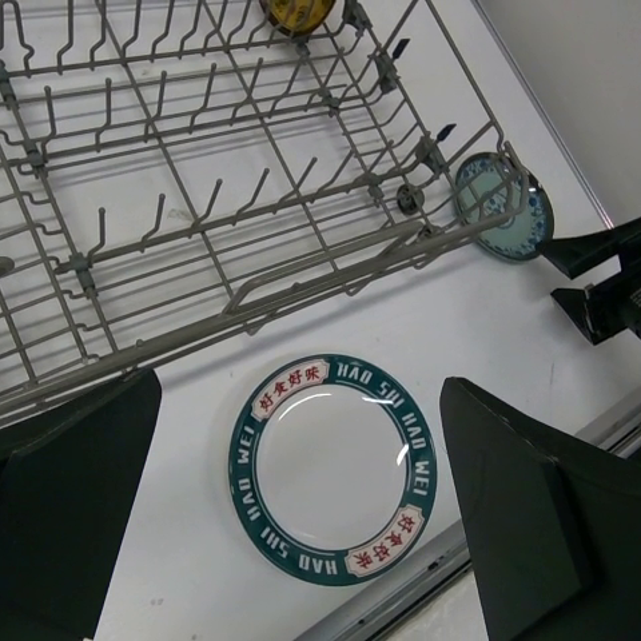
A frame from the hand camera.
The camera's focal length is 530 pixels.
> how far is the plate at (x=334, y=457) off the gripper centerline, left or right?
20 mm right
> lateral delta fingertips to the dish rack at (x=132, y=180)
169 mm left
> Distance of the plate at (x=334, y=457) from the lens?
483 mm
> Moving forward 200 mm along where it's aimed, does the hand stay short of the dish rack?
yes
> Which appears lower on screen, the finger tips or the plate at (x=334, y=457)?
the plate at (x=334, y=457)
